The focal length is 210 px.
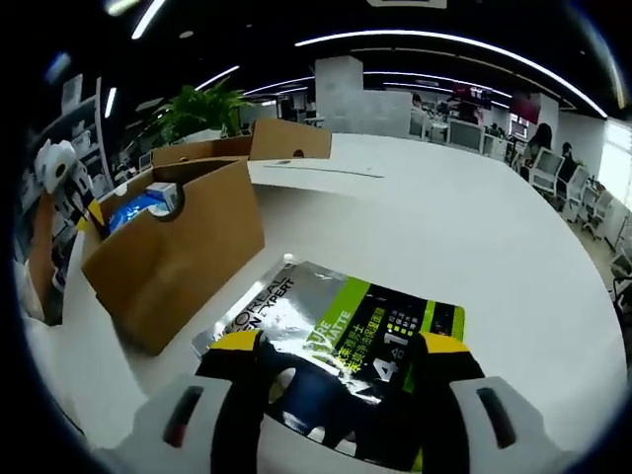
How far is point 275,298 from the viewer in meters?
0.142

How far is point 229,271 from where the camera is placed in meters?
0.165

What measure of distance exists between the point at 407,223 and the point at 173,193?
1.021 feet

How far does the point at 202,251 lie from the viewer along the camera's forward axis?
13.4cm

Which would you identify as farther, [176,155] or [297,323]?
[176,155]

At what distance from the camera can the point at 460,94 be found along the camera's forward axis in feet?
6.806

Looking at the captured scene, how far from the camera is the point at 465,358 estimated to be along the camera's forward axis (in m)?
0.066

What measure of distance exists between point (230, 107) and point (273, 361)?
82.4 cm

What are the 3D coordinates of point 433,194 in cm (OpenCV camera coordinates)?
(16.2, -7.5, 30.4)

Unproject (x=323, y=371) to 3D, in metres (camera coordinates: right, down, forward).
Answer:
(-0.005, 0.071, 0.096)

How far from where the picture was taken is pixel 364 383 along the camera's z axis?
3.53 inches

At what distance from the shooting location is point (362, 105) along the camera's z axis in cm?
90.2

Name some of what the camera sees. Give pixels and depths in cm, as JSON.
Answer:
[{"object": "box", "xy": [173, 252], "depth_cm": 10.9}, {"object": "table", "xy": [494, 247], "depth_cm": 18.9}, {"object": "lid", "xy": [286, 141], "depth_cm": 18.6}]

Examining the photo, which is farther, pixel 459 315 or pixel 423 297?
pixel 423 297

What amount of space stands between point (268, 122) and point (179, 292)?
0.154m

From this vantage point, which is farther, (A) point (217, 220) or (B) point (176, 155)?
(B) point (176, 155)

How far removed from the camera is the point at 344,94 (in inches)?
36.22

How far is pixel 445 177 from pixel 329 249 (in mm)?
332
